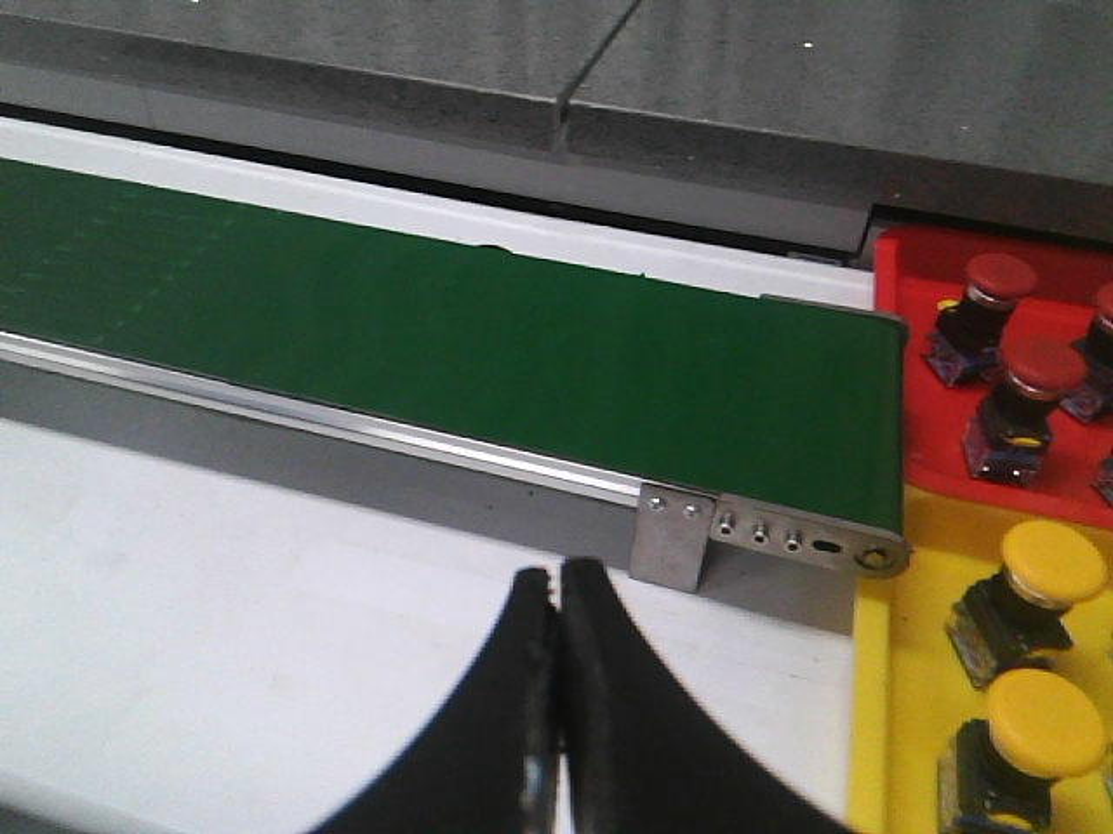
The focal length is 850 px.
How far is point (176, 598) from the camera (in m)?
0.41
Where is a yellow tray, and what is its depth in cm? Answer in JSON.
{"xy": [913, 694], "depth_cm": 37.4}
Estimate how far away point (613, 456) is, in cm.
38.2
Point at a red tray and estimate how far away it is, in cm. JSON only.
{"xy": [922, 259], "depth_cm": 59.4}
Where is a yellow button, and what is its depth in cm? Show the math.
Position in the image: (1046, 725)
Edge pixels: (1046, 673), (1046, 777)
Span in pixels = 777 - 673 = 104 px
Real span ≈ 3.6 cm
Depth = focal length · real span / span in pixels = 850 · 3.6 / 104 = 29.4 cm
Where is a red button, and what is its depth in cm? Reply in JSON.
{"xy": [1002, 277], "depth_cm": 47.1}
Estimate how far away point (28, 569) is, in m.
0.42
